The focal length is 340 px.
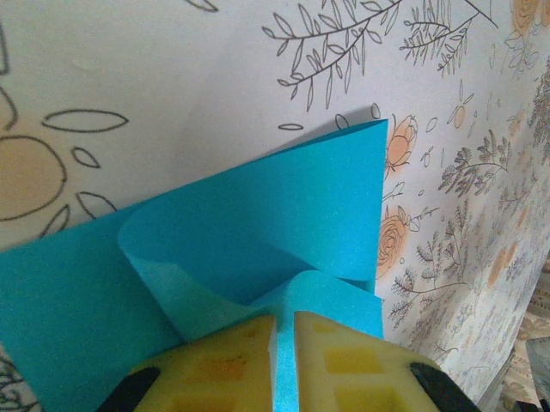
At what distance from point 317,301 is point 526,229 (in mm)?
338

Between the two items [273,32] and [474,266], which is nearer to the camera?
[273,32]

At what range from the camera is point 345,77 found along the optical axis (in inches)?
3.34

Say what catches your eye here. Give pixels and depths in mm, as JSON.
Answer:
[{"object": "paper", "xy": [258, 215], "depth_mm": 76}]

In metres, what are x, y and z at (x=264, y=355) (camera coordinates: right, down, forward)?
(-0.003, 0.030, 0.068)

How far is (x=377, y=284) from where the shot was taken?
13.3 cm

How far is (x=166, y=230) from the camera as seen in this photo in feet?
0.203

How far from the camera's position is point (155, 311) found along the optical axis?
0.065 meters

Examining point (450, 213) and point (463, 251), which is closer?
point (450, 213)

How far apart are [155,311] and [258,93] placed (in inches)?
1.88

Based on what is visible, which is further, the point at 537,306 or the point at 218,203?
the point at 537,306

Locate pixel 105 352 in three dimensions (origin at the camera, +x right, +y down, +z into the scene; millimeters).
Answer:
(-31, 27, 60)

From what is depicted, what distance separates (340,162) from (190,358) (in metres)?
0.059

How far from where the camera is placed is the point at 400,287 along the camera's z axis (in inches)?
5.96

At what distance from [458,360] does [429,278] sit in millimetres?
170

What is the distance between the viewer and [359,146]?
93 mm

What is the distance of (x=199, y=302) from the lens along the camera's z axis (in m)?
0.071

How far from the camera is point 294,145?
80mm
